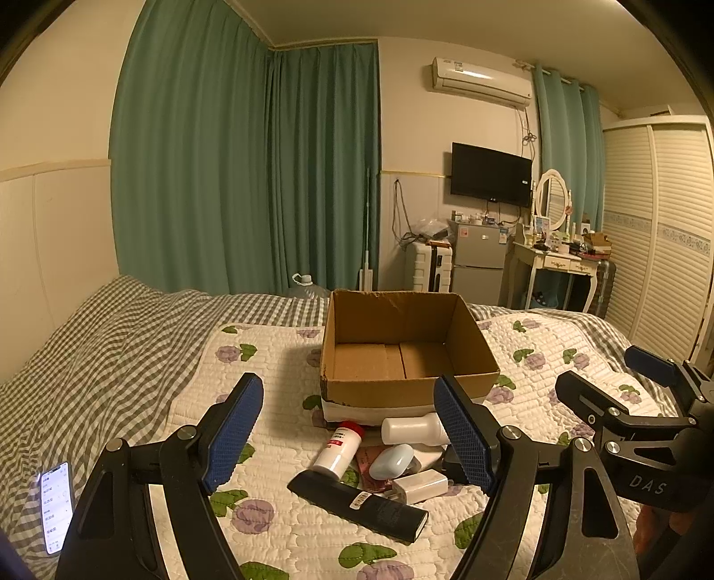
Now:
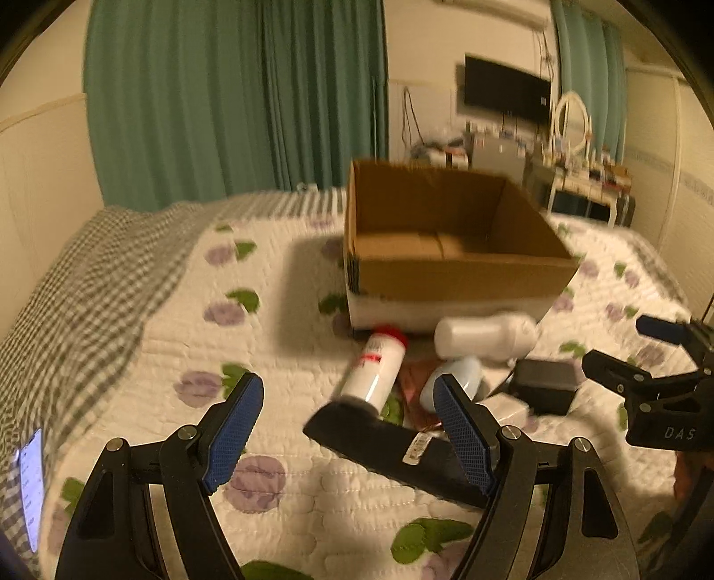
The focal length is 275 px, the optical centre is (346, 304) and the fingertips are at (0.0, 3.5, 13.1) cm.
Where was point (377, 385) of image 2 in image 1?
[339, 461]
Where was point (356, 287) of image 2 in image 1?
[326, 397]
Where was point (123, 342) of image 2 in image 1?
[152, 412]
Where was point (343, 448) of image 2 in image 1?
[313, 498]
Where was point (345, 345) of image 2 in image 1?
[320, 432]
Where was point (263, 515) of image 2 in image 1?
[258, 536]
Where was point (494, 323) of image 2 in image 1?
[424, 422]
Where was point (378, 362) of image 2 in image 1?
[340, 446]
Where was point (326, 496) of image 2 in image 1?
[300, 526]
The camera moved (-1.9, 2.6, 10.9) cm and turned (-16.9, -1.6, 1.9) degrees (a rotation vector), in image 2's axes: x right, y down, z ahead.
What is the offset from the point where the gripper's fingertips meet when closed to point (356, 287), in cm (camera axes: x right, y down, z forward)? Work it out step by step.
Match in image 1: (326, 397)
Lens distortion: too large to triangulate
Depth by eye ~ 19.9 cm
Right of the camera = (x - centre x) * depth / focal length = (356 - 346) * 19.9 / 275 = 0.7 cm
Down from the camera = (y - centre y) * depth / focal length = (287 - 304) * 19.9 / 275 = -1.2 cm
From the fingertips = (right, down, depth) - fingertips = (0.7, -1.2, 19.9) - (0.0, 3.5, 13.1) = (0.7, -4.7, 6.8) cm
Between the fingers? no
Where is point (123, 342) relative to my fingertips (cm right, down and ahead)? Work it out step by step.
Match in image 1: (152, 412)
Lens distortion: too large to triangulate
Depth by eye ~ 22.0 cm
Right of the camera ~ -23.8 cm
Down from the camera ~ 4.0 cm
From the fingertips = (right, down, depth) - fingertips = (-23.8, 4.0, 22.0) - (0.0, 3.5, 13.1) = (-23.8, 0.5, 8.9) cm
Between the fingers? no
